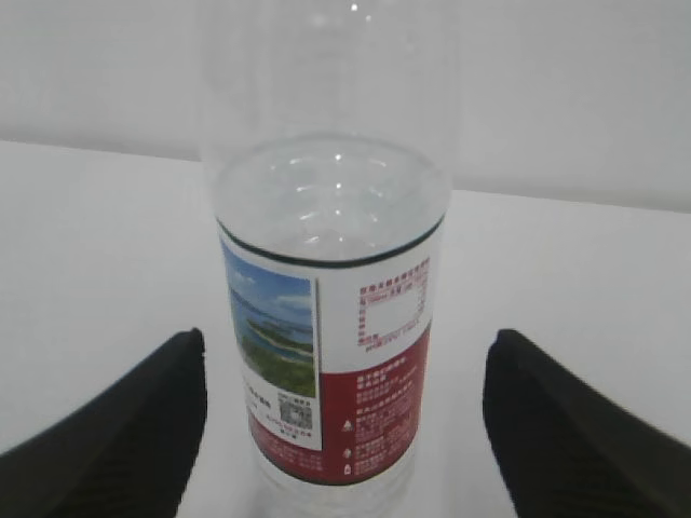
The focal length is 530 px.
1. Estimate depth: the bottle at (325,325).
About 5.1 inches
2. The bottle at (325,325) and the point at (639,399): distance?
About 7.1 inches
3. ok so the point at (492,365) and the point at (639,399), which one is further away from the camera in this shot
The point at (639,399)
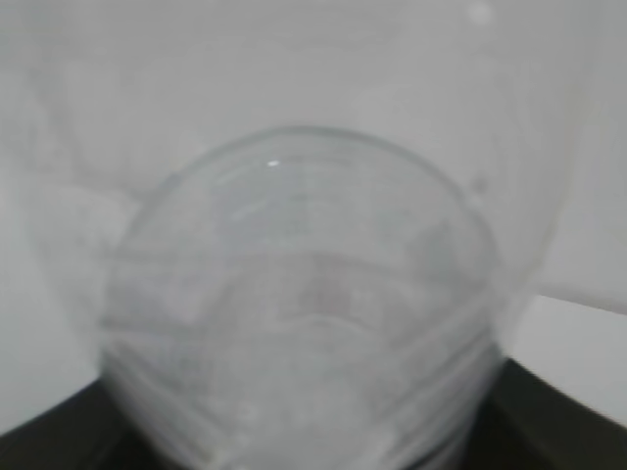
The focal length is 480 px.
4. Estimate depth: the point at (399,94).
About 13.5 inches
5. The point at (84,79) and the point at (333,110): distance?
About 8.1 inches
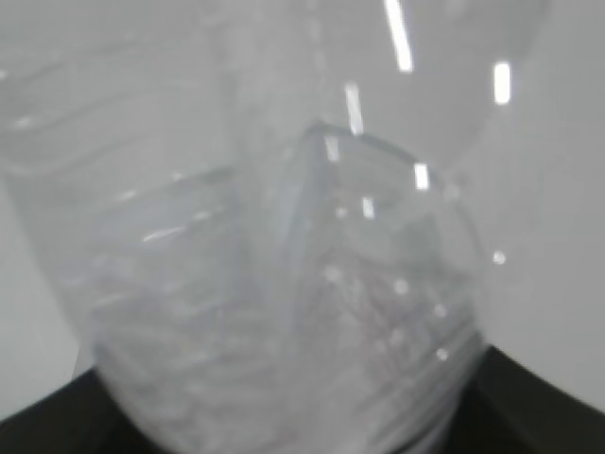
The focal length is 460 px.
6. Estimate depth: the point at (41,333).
About 13.5 inches
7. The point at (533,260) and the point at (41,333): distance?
About 13.1 inches
